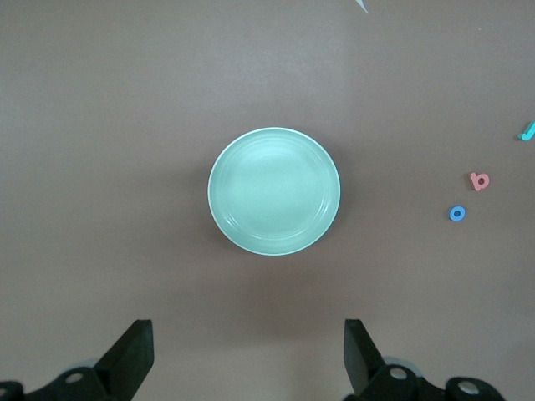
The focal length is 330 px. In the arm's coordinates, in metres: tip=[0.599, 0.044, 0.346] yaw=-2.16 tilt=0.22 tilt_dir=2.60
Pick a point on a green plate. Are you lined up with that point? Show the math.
Green plate: pixel (273, 183)
Where the gripper would land: (260, 175)
Offset right in the image ≈ 0.020 m
Offset up in the image ≈ -0.014 m
Image right, in the arm's axes = (cos(yaw), sin(yaw)) = (cos(-2.16), sin(-2.16)) = (-0.556, -0.831)
Image up, in the arm's axes = (-sin(yaw), cos(yaw)) = (0.831, -0.556)
Move = offset right × image right + offset up × image up = 0.020 × (-0.556, -0.831) + (-0.014) × (0.831, -0.556) = (-0.023, -0.009) m
Target = tip + move = (0.599, 0.044) + (-0.023, -0.009) = (0.576, 0.035) m
Length of the move = √((-0.023)² + (-0.009)²) = 0.025 m
Lined up (within 0.02 m)? 0.025 ≥ 0.02, so no
